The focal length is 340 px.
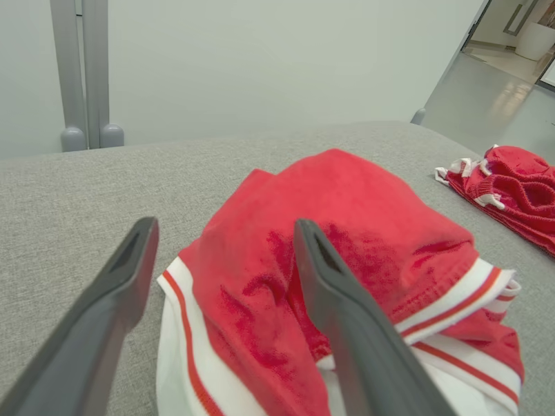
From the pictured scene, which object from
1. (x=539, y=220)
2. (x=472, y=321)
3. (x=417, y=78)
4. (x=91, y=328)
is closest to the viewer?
(x=91, y=328)

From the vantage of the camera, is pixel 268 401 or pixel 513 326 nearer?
pixel 268 401

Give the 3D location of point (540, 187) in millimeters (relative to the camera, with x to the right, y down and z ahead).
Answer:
(275, -21, 403)

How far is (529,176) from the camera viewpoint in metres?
0.416

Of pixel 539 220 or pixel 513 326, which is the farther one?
pixel 539 220

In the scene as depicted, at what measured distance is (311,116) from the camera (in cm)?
86.7

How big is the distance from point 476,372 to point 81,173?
294 mm

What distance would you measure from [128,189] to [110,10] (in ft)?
1.207

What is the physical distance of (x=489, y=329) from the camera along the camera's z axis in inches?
6.35

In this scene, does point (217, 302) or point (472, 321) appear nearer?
point (217, 302)

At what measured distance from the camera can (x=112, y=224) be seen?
22.1 centimetres

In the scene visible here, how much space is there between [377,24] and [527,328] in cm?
72.5

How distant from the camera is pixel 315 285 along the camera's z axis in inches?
3.36

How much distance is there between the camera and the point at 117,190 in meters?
0.253

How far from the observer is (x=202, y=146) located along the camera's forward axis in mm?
361

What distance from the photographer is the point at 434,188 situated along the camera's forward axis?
1.350 ft

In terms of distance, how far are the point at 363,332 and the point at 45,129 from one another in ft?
1.998

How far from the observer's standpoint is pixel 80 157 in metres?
0.293

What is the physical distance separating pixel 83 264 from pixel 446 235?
0.190 meters

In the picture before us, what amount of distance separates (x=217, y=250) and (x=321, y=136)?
36.4 cm

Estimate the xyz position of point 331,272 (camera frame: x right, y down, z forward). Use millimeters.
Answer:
(13, 16, 86)

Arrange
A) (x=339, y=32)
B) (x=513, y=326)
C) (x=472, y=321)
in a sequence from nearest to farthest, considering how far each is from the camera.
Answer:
(x=472, y=321)
(x=513, y=326)
(x=339, y=32)

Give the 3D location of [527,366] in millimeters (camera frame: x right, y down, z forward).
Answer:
(164, 106, 248)
